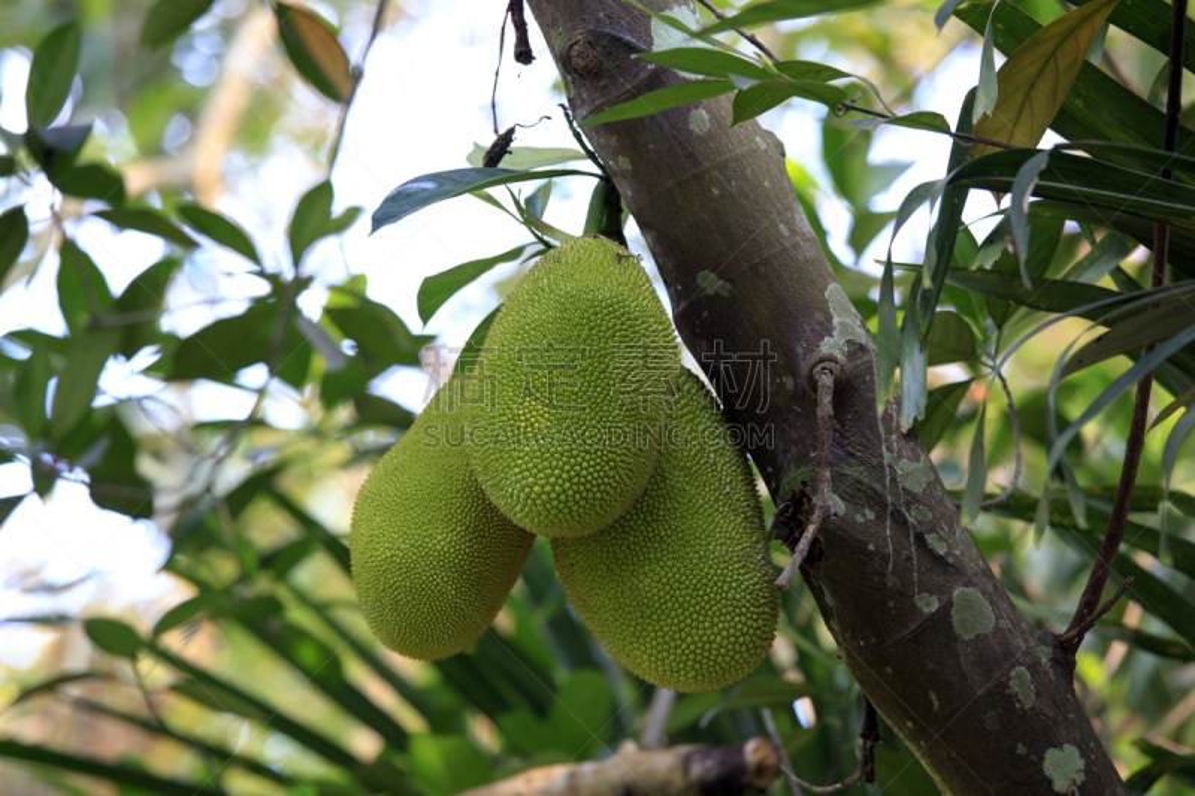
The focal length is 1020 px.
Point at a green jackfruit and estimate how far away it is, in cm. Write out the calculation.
Location: (680, 563)
Edge pixels: (665, 686), (704, 387)
Span in pixels = √((704 - 665)² + (686 - 387)²) = 302 px
True span ≈ 32.7 cm
Distance from the camera = focal length · true span / span in pixels = 1020 · 32.7 / 302 = 110.4 cm
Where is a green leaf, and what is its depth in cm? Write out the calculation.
Location: (944, 226)
Edge pixels: (923, 339), (971, 91)
Span in pixels = √((971 - 923)² + (339 - 91)²) = 253 px
True span ≈ 22.8 cm
Distance from the camera = focal length · true span / span in pixels = 1020 · 22.8 / 253 = 91.9 cm
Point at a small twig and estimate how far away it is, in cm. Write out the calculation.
Location: (823, 471)
Edge pixels: (787, 587), (835, 366)
Span in pixels = √((835 - 787)² + (587 - 366)²) = 226 px
True span ≈ 21.2 cm
Distance from the camera = focal length · true span / span in pixels = 1020 · 21.2 / 226 = 95.7 cm
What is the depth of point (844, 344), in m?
1.009
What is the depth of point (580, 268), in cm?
110.3
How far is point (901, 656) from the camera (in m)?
0.976
